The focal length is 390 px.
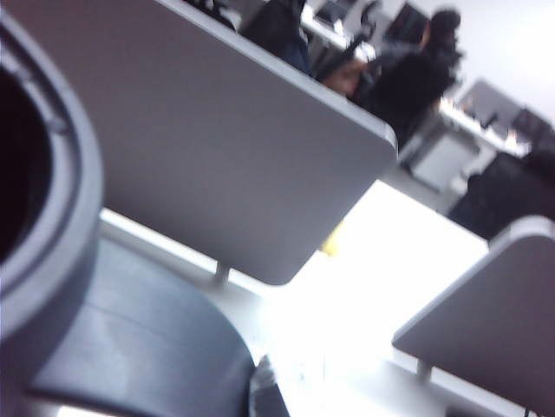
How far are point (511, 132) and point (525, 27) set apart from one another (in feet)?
2.754

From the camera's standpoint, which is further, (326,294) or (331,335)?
(326,294)

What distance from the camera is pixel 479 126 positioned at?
3478 mm

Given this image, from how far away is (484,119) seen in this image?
3.527 meters

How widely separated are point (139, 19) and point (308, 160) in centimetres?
24.3

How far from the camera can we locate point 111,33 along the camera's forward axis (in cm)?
43.5

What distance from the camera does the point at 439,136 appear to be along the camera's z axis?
3682mm

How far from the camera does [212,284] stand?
2.046 feet

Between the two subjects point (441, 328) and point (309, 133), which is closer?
point (309, 133)

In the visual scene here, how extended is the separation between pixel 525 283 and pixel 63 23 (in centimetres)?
66.7

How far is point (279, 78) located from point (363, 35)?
6.530ft

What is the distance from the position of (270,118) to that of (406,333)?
0.419 metres

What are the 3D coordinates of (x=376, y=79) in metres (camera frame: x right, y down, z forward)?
(0.704, -0.952, 2.952)

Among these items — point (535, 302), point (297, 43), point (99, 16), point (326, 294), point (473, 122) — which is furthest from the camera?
point (473, 122)

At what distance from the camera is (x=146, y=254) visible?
60.5cm

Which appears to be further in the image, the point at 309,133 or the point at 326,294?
the point at 326,294

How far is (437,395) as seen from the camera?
2.232 ft

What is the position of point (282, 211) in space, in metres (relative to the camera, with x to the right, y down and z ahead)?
(0.000, 0.006, 0.539)

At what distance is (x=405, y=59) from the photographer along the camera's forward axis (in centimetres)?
267.0

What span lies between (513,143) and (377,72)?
134.5 centimetres

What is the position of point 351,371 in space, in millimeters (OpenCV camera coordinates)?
(110, 260, 628)

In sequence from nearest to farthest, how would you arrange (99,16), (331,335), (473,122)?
1. (99,16)
2. (331,335)
3. (473,122)

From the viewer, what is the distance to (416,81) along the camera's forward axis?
273.5 cm
